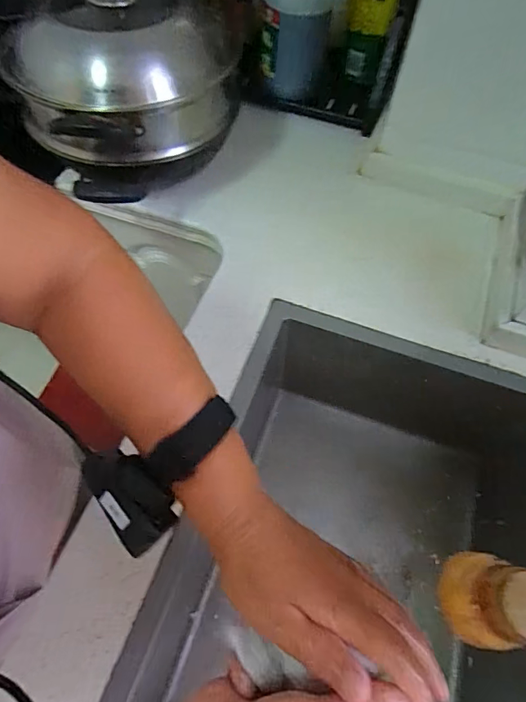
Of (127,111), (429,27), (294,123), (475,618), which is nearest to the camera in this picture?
(475,618)

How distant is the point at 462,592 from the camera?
230 millimetres

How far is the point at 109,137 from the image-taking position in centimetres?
51.5

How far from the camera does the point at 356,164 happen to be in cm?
70.2

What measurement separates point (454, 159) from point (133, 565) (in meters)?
0.69

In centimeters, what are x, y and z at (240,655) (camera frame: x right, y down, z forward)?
(-1.3, 17.8, 25.6)

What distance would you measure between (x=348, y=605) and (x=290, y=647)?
40mm

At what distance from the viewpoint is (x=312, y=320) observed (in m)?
0.57

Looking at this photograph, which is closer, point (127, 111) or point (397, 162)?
point (127, 111)

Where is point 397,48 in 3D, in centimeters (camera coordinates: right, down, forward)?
(21.3, -47.9, 66.9)

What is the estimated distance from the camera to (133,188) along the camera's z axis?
53.7 centimetres

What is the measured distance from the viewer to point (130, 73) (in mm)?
486

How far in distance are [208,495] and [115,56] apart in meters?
0.49

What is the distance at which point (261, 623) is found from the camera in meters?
0.26

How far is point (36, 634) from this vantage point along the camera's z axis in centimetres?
37.3

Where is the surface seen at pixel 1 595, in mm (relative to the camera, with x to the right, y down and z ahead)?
(-182, 170, 307)

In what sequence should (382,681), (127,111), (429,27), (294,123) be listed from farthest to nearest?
1. (294,123)
2. (429,27)
3. (127,111)
4. (382,681)

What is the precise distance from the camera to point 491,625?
0.21 meters

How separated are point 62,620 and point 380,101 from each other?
2.737 ft

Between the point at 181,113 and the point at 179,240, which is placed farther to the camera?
the point at 179,240

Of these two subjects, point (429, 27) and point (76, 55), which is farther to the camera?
point (429, 27)

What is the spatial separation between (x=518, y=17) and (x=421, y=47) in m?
0.12

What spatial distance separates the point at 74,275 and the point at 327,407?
0.51 m
